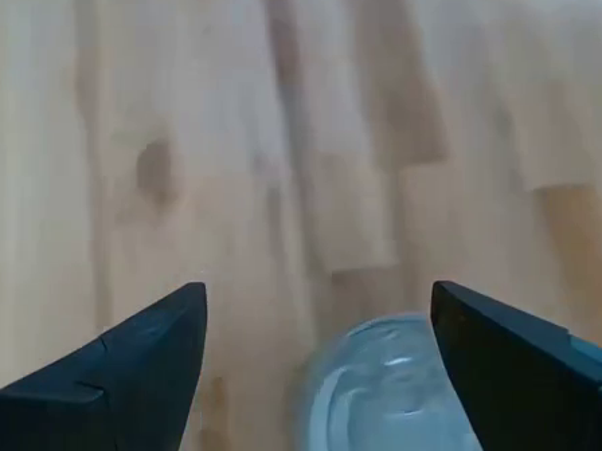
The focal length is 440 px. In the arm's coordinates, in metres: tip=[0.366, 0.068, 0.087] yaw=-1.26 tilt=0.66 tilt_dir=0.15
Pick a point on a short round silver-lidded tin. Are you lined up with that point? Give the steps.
Short round silver-lidded tin: at (391, 393)
Going straight down, the gripper lands at: (281, 324)
Error right in the picture ≈ 0.039 m
Error up in the picture ≈ -0.027 m
Picture right, in the arm's axes = (cos(yaw), sin(yaw)) = (cos(-1.26), sin(-1.26)) = (0.306, -0.952)
Picture up, in the arm's axes = (-sin(yaw), cos(yaw)) = (0.952, 0.306)
Move = error right × picture right + error up × picture up = 0.039 × (0.306, -0.952) + (-0.027) × (0.952, 0.306) = (-0.014, -0.045) m
Goal = tip + move = (0.366, 0.068) + (-0.014, -0.045) = (0.352, 0.023) m
Length of the move = √((-0.014)² + (-0.045)²) = 0.047 m
Lined up (within 0.02 m)? 0.047 ≥ 0.02, so no
